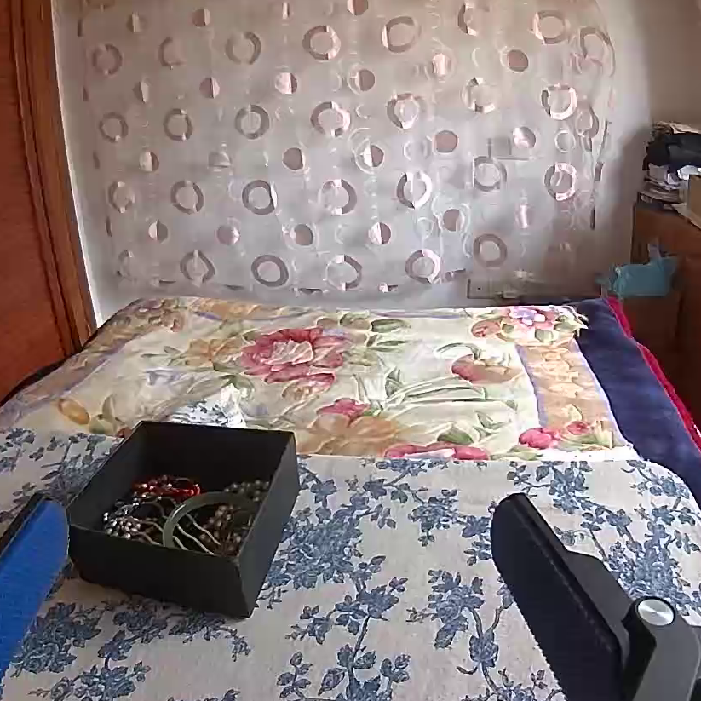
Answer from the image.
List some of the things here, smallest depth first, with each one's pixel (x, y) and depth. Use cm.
- black box: [215, 456]; 39.9 cm
- cardboard box: [652, 320]; 150.3 cm

